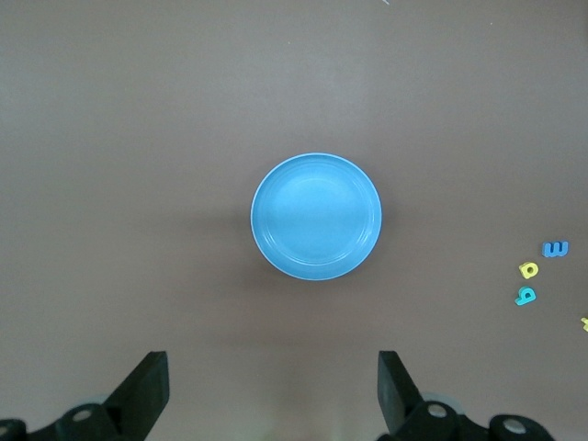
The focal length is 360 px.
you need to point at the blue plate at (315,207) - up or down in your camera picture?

Up

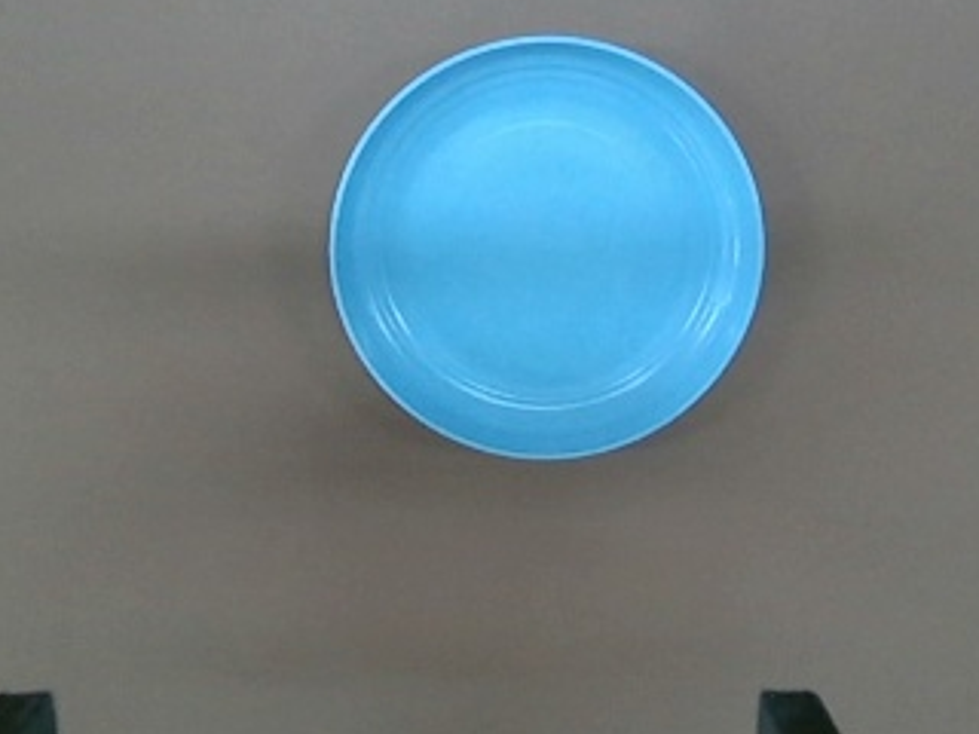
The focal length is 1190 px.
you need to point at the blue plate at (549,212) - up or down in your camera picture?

Up

